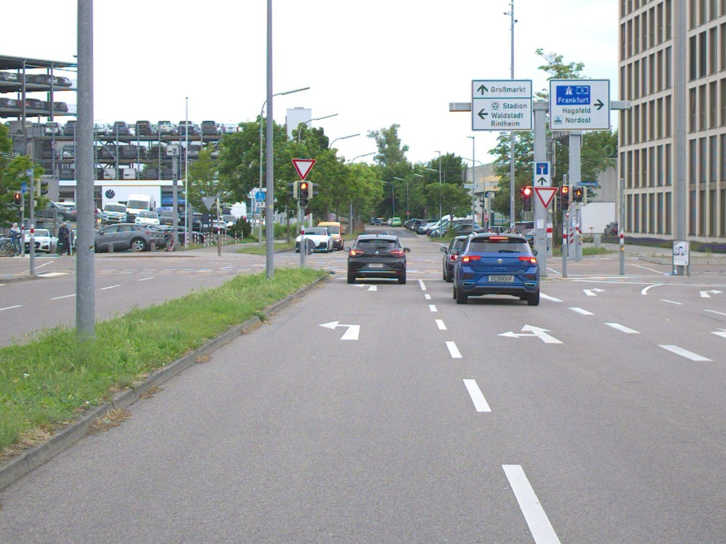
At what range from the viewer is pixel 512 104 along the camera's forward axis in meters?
56.4

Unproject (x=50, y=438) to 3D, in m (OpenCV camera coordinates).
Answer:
(-2.02, 1.07, 10.76)

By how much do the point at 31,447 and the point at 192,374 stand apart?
249 inches

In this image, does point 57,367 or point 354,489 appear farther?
point 57,367

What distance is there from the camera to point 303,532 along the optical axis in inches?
332

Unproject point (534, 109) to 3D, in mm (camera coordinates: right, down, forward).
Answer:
(5844, -5510, 56394)

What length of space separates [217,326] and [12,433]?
12.2 metres

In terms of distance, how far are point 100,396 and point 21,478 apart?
128 inches

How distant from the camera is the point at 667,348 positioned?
22.3 metres

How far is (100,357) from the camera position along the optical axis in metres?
15.1

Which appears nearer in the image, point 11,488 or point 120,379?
point 11,488

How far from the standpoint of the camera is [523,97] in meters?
56.4

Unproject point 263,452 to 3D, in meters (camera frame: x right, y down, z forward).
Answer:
(-0.68, 1.22, 11.28)

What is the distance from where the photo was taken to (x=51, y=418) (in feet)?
37.1

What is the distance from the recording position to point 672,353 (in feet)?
69.6

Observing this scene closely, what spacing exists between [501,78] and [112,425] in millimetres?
45260

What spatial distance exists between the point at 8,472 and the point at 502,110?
47.8 meters

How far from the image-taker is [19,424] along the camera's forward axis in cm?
1037

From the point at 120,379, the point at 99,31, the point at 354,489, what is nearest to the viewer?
the point at 354,489

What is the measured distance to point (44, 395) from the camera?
1301cm

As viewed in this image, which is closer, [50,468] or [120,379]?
[50,468]

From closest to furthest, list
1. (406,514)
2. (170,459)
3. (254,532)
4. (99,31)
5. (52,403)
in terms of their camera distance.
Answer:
(254,532), (406,514), (170,459), (52,403), (99,31)

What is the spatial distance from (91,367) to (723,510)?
744cm
